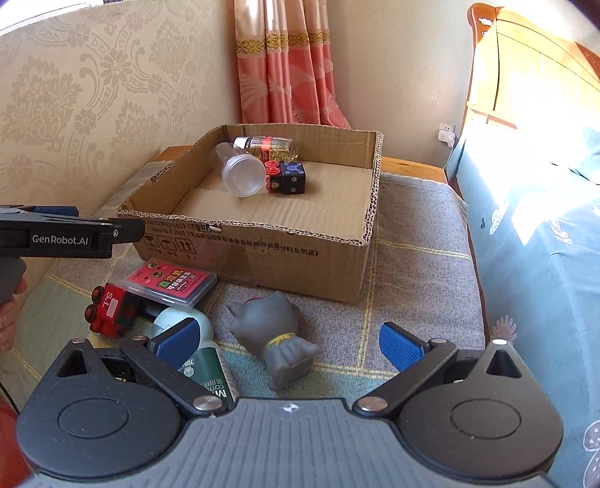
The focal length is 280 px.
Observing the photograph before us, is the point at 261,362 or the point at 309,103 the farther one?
the point at 309,103

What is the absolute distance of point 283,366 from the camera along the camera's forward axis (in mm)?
176

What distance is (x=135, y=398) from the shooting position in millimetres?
53

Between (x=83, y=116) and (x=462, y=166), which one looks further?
(x=462, y=166)

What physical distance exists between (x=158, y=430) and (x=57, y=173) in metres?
0.456

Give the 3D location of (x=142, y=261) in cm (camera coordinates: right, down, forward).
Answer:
(-17.9, 0.4, 30.7)

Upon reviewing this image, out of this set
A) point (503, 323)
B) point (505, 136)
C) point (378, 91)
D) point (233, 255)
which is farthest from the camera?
point (378, 91)

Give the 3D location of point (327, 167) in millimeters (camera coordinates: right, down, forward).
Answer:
(57, -136, 406)

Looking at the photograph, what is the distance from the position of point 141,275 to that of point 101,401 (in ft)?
0.779

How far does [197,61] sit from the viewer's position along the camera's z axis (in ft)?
1.888

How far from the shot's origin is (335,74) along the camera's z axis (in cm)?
114.2

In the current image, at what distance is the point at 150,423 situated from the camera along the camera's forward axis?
45mm

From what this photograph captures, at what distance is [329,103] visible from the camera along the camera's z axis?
108.1 cm

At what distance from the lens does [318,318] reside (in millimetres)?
246

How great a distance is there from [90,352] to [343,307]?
0.713ft

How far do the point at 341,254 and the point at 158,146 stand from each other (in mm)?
533

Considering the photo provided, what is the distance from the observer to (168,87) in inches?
20.04
